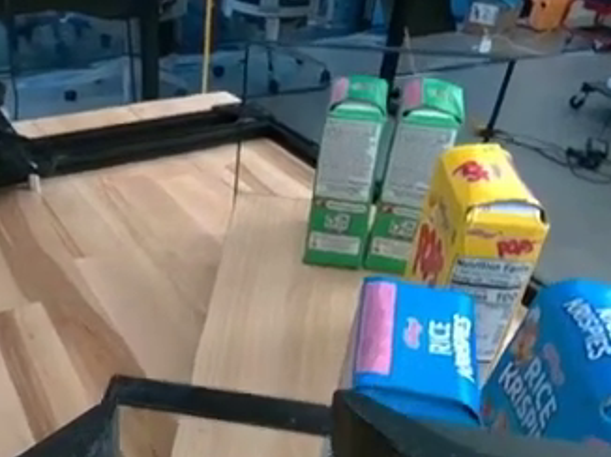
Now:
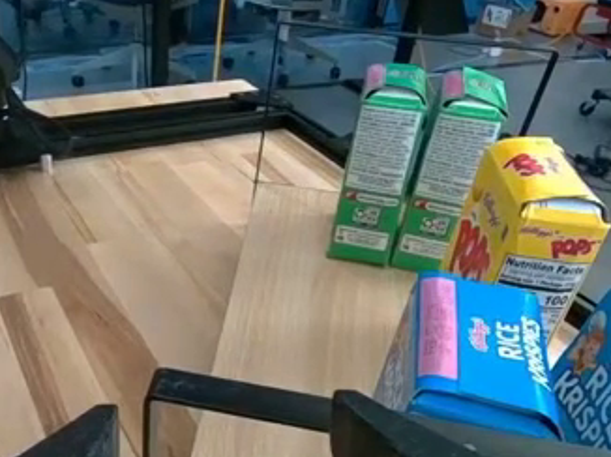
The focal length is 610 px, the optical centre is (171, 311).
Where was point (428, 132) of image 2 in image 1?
[390, 140]
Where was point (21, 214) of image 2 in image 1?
[11, 233]
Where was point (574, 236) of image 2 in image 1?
[516, 237]
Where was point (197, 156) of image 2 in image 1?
[182, 169]
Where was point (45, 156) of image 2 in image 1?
[33, 175]
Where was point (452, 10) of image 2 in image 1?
[439, 10]
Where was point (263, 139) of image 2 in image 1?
[241, 150]
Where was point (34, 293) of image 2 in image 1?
[25, 308]
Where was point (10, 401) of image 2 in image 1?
[2, 413]
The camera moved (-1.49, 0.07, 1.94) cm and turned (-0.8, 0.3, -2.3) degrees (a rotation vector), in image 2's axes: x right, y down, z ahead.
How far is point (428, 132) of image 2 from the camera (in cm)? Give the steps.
Same point in image 1: (390, 140)
Lens distortion: small
Without the rotation = (390, 140) rotated by (0.8, -0.3, 2.3) degrees = (394, 140)
Parallax in x = 394 - 428 = -34 px
Pixels from centre = 394 - 171 = 223 px
Depth = (focal length * move right - pixels from centre * move ahead) / parallax = (610 * (-1.49) - 223 * 1.94) / (-34) = (-908.9 - 432.62) / (-34) = -1341.52 / (-34) = 39.5 cm
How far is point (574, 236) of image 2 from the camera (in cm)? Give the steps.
Same point in image 1: (516, 237)
Lens distortion: small
Without the rotation = (516, 237) rotated by (0.8, -0.3, 2.3) degrees = (515, 242)
Parallax in x = 515 - 574 = -59 px
Pixels from centre = 515 - 171 = 344 px
Depth = (focal length * move right - pixels from centre * move ahead) / parallax = (610 * (-1.49) - 344 * 1.94) / (-59) = (-908.9 - 667.36) / (-59) = -1576.26 / (-59) = 26.7 cm
